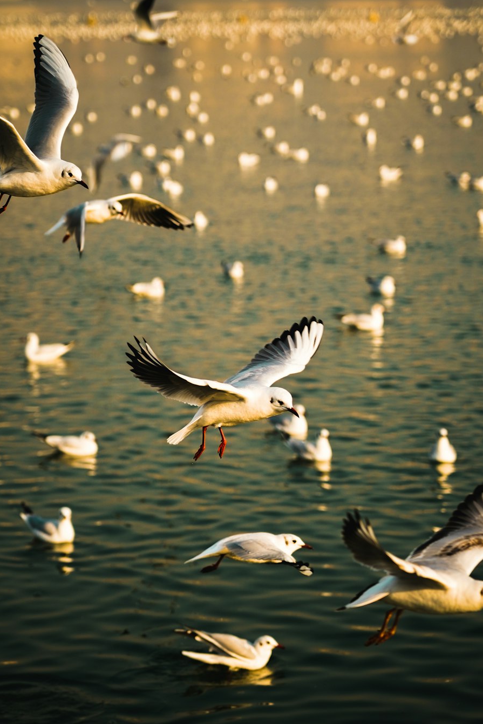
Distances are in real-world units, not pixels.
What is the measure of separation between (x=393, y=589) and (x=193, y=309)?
18.9 meters

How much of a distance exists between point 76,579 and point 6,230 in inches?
843

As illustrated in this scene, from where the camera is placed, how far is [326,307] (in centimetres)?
2722

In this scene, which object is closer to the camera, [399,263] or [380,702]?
[380,702]

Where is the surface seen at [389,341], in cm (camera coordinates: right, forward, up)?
(276, 2490, 38)

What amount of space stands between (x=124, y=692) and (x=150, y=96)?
57274 millimetres

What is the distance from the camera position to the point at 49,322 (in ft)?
87.2

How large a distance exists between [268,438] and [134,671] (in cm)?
707

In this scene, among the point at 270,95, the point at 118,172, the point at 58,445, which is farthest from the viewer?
the point at 270,95

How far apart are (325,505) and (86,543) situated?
313 centimetres

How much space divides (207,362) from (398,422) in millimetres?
4337

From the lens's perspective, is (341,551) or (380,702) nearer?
(380,702)

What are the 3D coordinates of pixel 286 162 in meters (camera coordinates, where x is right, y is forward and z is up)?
(1.56, 45.72, 6.84)

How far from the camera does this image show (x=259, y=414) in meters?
9.42

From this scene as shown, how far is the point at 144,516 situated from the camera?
17.1 m

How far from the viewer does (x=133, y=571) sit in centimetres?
1558

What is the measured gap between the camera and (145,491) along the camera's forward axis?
707 inches

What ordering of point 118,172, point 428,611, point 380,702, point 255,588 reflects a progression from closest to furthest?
point 428,611, point 380,702, point 255,588, point 118,172

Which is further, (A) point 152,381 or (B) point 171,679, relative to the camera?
(B) point 171,679

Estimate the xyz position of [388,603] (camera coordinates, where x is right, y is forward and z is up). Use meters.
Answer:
(0.95, 8.65, -1.57)

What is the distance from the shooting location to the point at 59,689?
13.2 metres

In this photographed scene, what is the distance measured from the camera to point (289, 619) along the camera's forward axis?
14.4 m

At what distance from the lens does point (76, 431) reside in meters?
20.4
